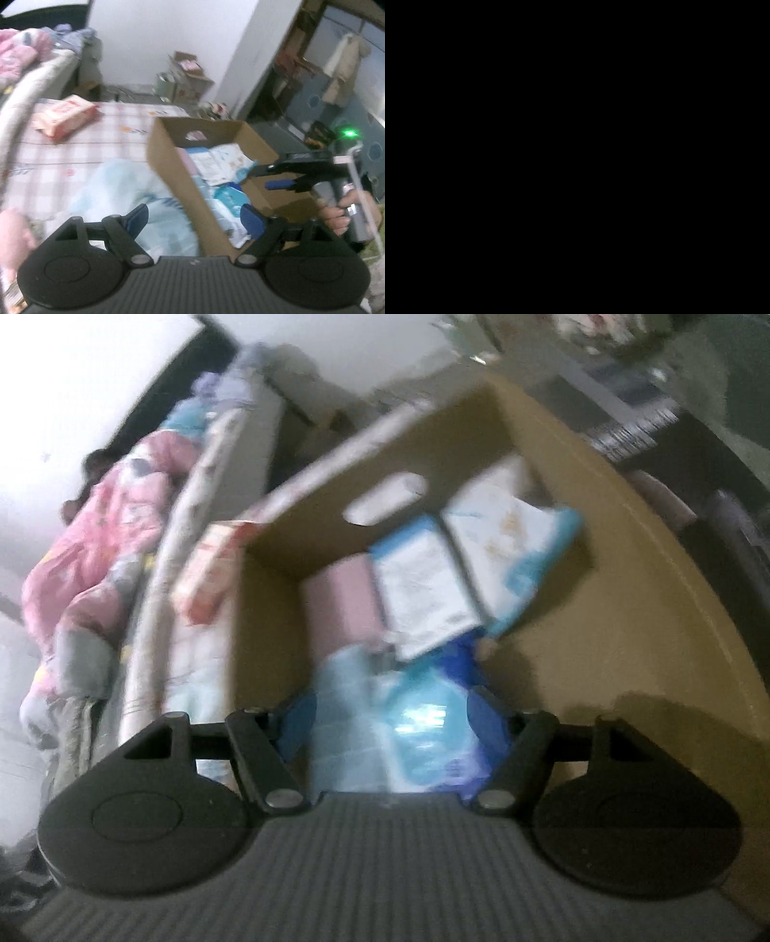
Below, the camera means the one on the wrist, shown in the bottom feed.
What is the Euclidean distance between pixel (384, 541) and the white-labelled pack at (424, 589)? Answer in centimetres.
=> 7.6 cm
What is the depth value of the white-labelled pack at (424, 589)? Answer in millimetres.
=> 290 mm
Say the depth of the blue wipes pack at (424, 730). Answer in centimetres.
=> 21.2 cm
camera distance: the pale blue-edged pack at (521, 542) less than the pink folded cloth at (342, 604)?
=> yes
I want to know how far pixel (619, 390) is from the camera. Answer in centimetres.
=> 33.9 cm
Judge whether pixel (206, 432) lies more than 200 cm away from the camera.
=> no
